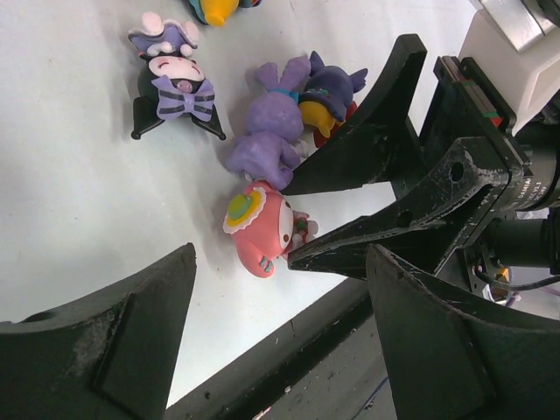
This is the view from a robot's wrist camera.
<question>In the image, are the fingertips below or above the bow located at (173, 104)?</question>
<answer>below</answer>
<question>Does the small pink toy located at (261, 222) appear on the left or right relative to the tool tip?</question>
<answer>left</answer>
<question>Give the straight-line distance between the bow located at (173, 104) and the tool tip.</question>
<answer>approximately 8.8 centimetres</answer>
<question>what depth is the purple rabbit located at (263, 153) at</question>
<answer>approximately 19.5 centimetres</answer>
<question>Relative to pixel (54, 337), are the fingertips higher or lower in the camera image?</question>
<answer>higher</answer>
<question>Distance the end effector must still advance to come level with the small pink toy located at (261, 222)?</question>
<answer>approximately 3.6 centimetres</answer>
